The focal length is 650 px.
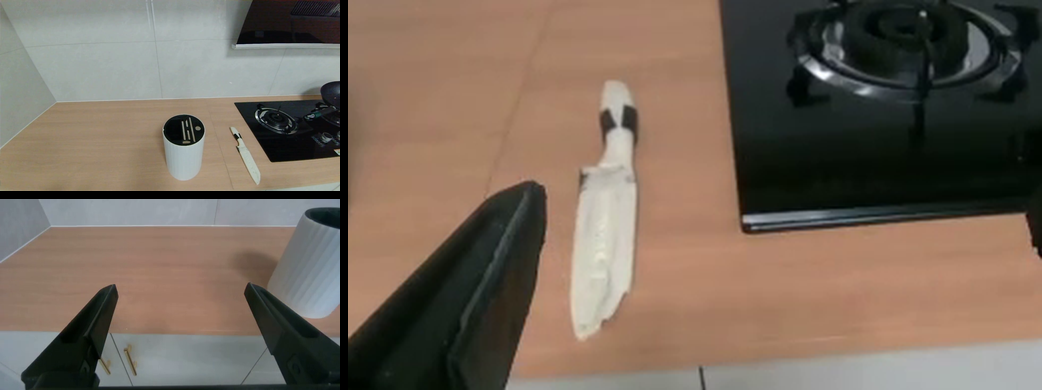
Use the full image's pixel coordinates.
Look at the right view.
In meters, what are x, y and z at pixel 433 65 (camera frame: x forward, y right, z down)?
(0.588, -0.227, -0.114)

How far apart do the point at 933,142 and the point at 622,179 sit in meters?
0.220

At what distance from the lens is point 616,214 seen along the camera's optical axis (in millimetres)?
416

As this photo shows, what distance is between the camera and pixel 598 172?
0.443 m

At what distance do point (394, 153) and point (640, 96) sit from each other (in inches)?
7.27

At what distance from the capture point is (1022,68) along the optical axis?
50.9 centimetres

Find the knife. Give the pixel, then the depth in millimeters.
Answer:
(608, 216), 414 millimeters

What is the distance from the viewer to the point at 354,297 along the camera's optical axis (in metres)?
0.393

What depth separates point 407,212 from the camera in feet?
1.461

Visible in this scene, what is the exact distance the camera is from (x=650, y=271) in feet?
1.275

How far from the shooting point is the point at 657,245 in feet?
1.320

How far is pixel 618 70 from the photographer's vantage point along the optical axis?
0.549 m

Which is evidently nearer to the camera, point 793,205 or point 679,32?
point 793,205

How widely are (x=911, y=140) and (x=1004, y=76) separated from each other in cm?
11.7

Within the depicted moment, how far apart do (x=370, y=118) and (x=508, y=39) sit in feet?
0.458

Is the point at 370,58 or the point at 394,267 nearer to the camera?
the point at 394,267

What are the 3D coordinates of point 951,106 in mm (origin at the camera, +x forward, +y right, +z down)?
(479, 193, -67)
